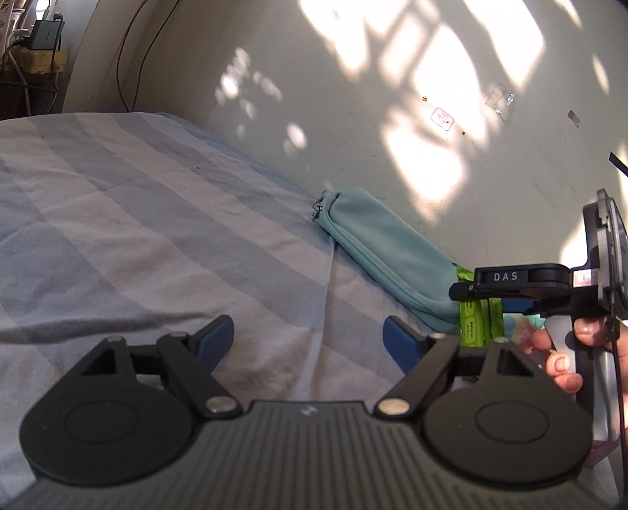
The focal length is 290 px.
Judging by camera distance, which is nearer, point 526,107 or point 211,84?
point 526,107

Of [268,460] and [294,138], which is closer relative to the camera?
[268,460]

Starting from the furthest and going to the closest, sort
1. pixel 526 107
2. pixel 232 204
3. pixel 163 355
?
pixel 526 107 > pixel 232 204 > pixel 163 355

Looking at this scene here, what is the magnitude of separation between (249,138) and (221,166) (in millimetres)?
127

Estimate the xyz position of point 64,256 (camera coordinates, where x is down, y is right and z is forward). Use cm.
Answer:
(0.2, -14.1, 12.6)

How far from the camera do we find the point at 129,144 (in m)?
0.274

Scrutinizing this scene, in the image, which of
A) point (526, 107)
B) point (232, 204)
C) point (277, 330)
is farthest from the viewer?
point (526, 107)

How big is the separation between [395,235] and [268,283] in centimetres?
19.3

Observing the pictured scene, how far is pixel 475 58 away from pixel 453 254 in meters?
0.325

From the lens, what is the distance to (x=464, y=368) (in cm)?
8.9

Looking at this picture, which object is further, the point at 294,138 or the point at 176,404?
the point at 294,138

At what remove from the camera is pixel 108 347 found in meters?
0.079

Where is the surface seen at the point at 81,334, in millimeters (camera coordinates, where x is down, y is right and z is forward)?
(38, -105, 103)

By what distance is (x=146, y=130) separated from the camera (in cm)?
32.9

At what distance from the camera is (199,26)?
0.379 m

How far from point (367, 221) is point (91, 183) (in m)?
0.298

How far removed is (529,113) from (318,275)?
1.380 feet

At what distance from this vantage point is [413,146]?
39.8 cm

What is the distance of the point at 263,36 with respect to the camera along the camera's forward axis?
37.4cm

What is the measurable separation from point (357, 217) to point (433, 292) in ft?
0.416

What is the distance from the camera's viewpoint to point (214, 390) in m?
0.066

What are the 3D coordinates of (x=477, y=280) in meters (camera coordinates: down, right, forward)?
(0.024, 0.144, 0.217)

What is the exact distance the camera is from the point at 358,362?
0.191 meters
